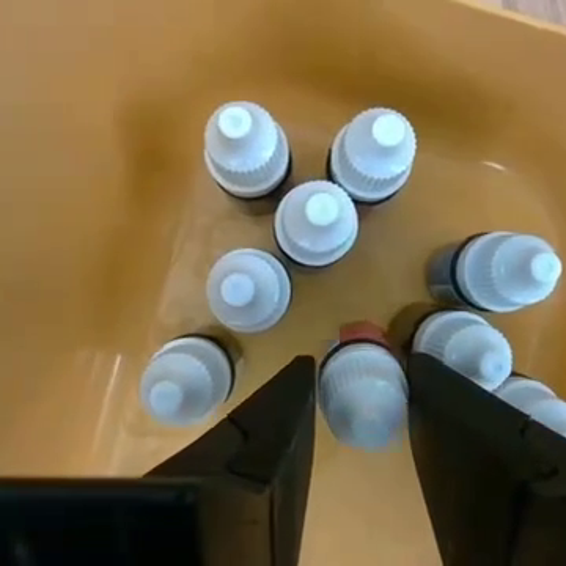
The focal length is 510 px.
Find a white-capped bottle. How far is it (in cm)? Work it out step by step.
Pixel: (494, 272)
Edge pixels: (495, 233), (495, 310)
Apparent size = 310 - 233 = 77 px
Real size ~ 1.7 cm
Depth = focal length * real size / apparent size = 510 * 1.7 / 77 = 11.3 cm
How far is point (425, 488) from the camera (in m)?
0.093
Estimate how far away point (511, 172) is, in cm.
14.0
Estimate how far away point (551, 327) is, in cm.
14.1
